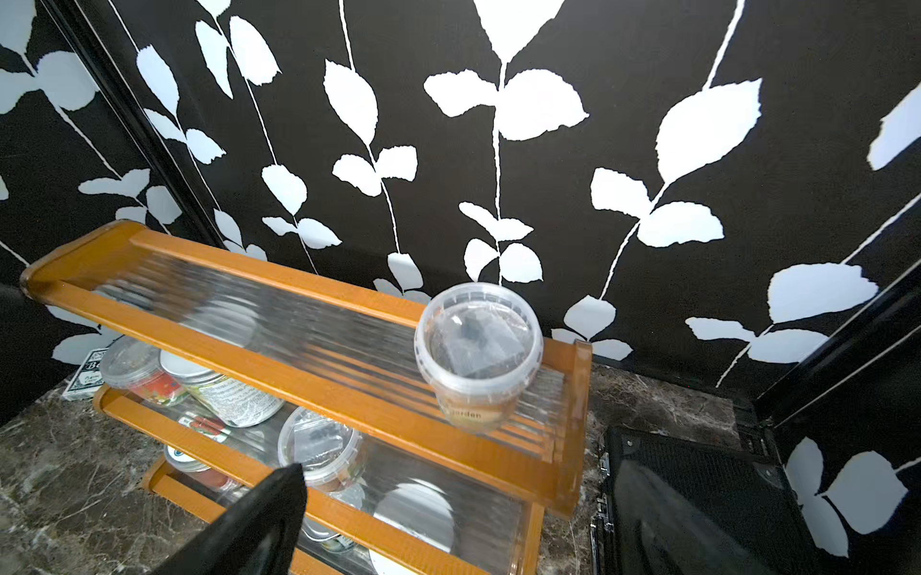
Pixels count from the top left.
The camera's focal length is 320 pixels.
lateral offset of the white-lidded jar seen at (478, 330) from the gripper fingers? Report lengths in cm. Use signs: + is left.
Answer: -1.0
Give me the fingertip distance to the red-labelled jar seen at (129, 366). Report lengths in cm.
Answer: 41.6
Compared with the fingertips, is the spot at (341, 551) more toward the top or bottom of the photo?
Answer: bottom
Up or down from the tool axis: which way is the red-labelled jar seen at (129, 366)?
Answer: down
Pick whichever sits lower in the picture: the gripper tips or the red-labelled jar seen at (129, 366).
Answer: the gripper tips
